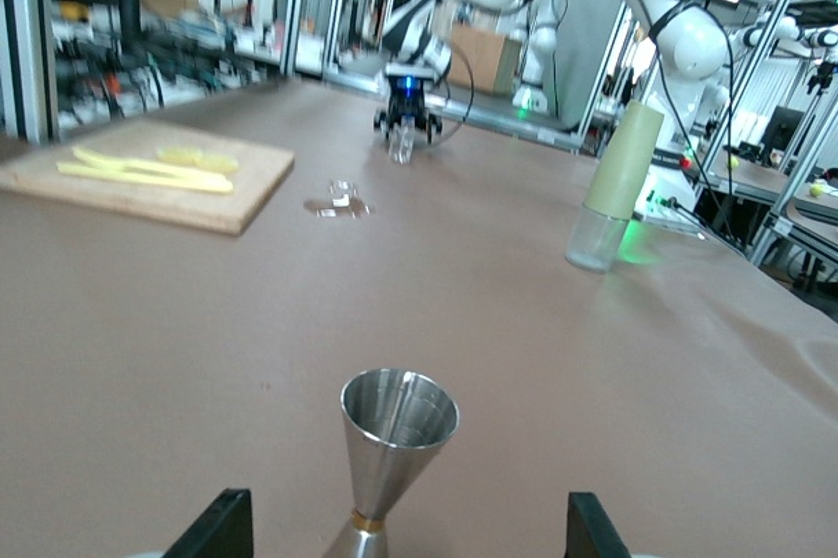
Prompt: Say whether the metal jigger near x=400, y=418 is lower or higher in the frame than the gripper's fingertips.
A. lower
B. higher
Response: B.

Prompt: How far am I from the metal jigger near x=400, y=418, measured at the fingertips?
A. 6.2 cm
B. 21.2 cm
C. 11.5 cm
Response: A.

